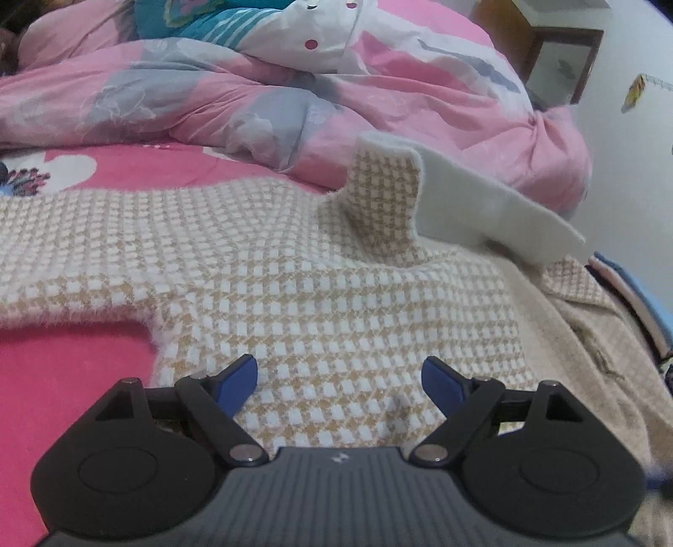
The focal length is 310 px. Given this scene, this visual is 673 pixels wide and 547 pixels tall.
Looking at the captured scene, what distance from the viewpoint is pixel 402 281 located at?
21.3 cm

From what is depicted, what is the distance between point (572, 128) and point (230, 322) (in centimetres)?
73.9

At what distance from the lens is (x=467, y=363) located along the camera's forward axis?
0.209m

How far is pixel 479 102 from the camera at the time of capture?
45.5 centimetres

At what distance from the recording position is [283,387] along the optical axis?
144 millimetres

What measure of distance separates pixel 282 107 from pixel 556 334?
1.557 ft

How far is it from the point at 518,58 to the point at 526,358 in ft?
9.598

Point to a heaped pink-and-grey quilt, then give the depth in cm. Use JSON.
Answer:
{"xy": [295, 101], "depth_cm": 42.2}

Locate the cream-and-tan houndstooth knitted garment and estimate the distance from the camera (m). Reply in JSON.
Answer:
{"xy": [295, 295], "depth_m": 0.186}

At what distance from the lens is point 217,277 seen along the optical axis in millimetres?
175

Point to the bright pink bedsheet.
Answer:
(63, 370)

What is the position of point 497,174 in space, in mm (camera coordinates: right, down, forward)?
(217, -155, 374)

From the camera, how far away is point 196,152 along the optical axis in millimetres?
367

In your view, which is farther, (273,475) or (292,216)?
(292,216)

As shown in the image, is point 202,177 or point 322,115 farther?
point 322,115

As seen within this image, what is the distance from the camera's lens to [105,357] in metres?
0.124

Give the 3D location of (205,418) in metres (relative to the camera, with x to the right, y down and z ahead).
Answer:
(-0.035, 0.034, 0.071)

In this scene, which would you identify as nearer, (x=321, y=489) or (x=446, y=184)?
(x=321, y=489)

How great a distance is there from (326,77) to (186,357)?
0.529 metres

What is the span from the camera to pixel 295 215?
0.266 meters
